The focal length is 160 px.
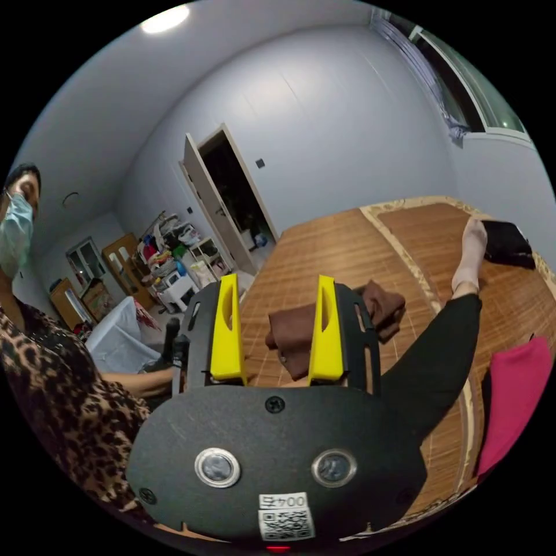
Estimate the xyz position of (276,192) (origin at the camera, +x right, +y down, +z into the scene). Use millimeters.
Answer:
(-57, -1375, 2266)

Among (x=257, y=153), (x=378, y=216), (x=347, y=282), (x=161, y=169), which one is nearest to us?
(x=347, y=282)

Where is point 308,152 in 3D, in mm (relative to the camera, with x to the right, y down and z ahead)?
(395, -1784, 1781)

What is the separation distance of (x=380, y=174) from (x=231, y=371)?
2610 millimetres

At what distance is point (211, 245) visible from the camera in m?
3.123

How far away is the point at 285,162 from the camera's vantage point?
1.956 metres

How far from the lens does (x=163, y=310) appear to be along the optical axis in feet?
10.104

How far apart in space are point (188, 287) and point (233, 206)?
2.231 meters

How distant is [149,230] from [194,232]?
5.036 ft

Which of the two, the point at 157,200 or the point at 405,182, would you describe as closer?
the point at 405,182

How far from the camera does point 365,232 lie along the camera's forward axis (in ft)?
3.935

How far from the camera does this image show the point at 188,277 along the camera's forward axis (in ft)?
9.584

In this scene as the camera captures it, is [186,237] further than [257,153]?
Yes

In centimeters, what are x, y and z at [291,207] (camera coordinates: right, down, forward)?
(16.6, -116.0, 233.8)

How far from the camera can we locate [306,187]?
82.48 inches

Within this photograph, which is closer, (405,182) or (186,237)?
(405,182)

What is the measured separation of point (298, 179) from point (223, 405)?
253.9 centimetres

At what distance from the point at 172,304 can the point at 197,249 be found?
1.277 metres

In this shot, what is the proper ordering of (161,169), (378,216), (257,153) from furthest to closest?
(161,169) > (257,153) > (378,216)

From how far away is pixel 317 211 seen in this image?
2.258m

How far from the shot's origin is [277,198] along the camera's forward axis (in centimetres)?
232.5

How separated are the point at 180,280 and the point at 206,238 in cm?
97.7

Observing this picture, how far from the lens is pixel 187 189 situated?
8.532 feet
